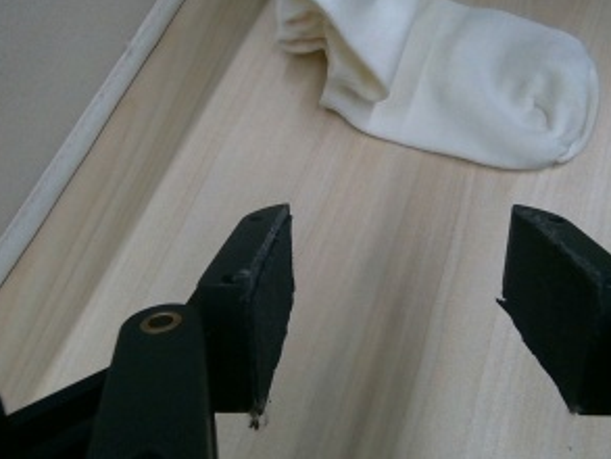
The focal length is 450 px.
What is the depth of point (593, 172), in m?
0.193
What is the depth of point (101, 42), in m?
0.186
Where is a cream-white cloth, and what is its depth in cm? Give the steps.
Position in the image: (459, 80)
Opposite edges: (279, 18), (597, 95)
Apparent size = sqrt((597 - 279)^2 + (95 - 18)^2) = 327 px
Physical size ≈ 14.6 cm
Depth = focal length * physical size / apparent size = 450 * 14.6 / 327 = 20.1 cm
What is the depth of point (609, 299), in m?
0.069
